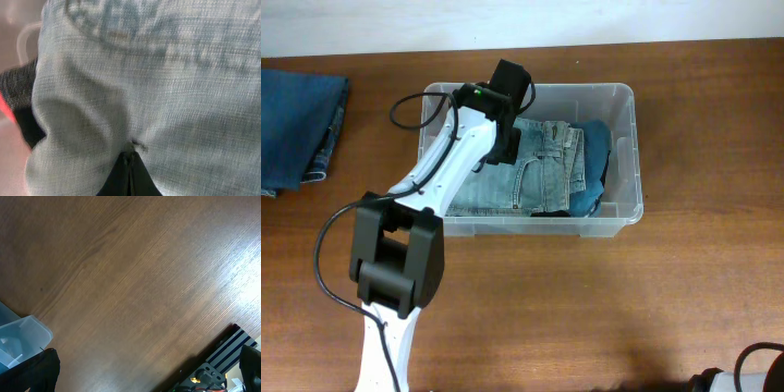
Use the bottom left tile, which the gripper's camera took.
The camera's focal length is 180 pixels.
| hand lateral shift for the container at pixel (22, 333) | left 25.0 cm |
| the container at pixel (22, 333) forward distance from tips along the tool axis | 22.1 cm |
